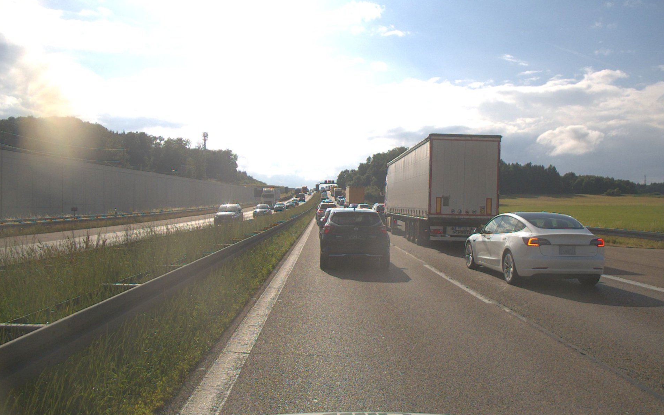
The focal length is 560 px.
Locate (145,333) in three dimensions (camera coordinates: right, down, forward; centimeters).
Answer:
(-172, 110, 520)

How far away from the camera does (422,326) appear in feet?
24.0

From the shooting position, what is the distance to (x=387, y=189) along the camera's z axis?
114 feet

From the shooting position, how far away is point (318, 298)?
9369mm

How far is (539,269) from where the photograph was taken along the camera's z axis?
35.7 ft

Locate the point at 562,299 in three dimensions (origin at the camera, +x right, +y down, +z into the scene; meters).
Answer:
(4.27, 1.61, 10.38)

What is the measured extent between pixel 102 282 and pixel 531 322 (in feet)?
17.8

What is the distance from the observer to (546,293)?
33.6ft

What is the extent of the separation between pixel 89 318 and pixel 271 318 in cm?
384

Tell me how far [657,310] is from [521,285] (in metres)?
2.97

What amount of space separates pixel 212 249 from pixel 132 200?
2597 inches

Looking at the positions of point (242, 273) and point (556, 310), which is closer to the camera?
point (556, 310)

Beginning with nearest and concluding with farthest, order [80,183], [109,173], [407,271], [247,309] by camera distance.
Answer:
[247,309], [407,271], [80,183], [109,173]

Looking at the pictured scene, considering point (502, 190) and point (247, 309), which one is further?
point (502, 190)

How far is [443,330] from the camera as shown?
709 cm

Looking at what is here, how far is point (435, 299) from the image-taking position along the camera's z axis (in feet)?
31.0

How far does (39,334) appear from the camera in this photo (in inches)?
137

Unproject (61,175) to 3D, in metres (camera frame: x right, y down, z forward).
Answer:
(-25.39, -2.89, 53.14)

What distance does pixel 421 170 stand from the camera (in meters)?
22.2

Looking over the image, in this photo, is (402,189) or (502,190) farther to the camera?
(402,189)

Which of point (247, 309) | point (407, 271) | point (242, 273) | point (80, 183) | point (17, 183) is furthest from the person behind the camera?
point (80, 183)

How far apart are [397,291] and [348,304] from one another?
5.16 feet

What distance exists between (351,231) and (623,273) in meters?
6.54
